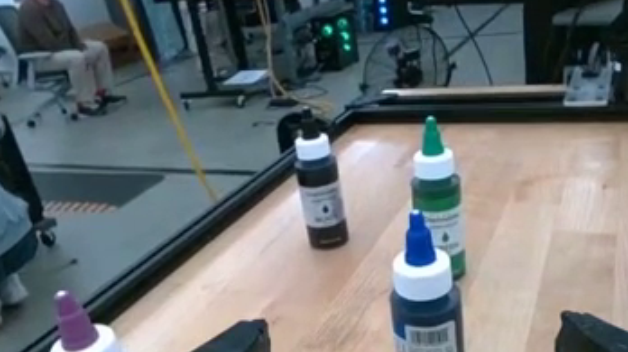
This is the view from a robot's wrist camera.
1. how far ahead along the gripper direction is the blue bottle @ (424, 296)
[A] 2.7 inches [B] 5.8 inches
[B]
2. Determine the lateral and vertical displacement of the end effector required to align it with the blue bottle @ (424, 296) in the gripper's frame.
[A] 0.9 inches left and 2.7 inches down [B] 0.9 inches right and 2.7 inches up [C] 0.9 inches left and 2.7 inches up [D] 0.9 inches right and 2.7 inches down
[D]
